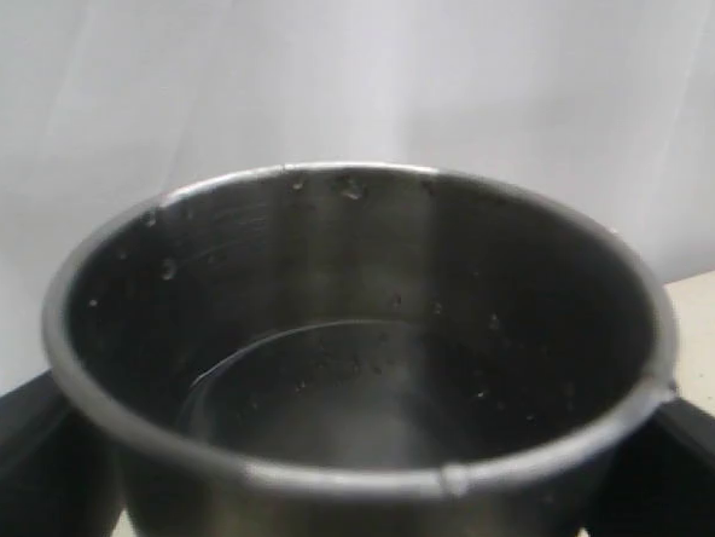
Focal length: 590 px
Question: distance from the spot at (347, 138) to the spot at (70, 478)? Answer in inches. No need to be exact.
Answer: 7 inches.

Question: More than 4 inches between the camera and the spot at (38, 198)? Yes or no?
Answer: Yes.

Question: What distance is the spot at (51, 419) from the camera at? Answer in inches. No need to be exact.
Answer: 3 inches.

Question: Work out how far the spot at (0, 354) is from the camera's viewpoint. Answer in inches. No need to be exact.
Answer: 9 inches.

